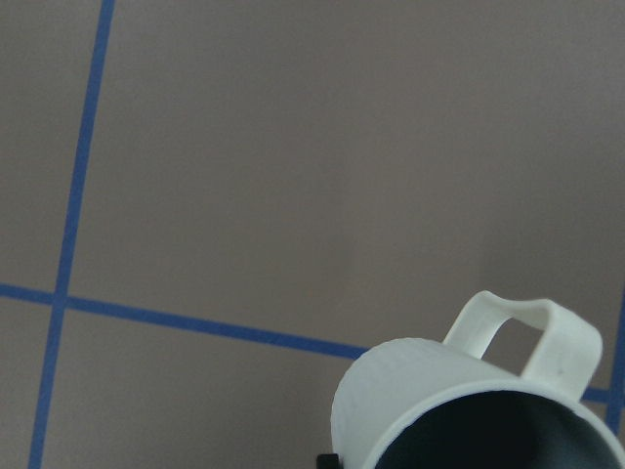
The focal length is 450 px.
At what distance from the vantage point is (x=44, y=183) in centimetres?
34.1

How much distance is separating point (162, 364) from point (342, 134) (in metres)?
0.213

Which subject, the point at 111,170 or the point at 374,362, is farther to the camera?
the point at 111,170

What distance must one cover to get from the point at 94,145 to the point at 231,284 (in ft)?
0.485

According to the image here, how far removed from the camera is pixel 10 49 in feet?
1.138

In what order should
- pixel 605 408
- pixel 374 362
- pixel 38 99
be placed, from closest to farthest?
pixel 374 362
pixel 605 408
pixel 38 99

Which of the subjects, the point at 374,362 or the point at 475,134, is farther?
the point at 475,134

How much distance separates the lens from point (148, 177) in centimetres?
33.7

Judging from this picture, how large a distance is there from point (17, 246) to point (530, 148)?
38.3 centimetres

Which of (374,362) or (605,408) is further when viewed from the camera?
(605,408)

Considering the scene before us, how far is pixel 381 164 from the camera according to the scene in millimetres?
326

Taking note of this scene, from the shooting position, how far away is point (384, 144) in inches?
12.84

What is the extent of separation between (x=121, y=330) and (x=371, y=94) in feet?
0.825

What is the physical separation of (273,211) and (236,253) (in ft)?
0.134

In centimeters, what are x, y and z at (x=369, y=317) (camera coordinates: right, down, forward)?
(4.0, 5.7, 32.4)

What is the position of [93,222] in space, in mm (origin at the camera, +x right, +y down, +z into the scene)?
(-164, -11, 338)

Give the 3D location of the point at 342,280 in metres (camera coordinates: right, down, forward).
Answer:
(0.021, 0.031, 0.325)

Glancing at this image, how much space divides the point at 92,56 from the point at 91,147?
6.9cm

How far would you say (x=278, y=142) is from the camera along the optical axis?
331 mm

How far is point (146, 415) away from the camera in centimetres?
33.2

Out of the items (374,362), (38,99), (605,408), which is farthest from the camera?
(38,99)

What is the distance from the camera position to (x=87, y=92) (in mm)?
341

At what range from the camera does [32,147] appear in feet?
1.125
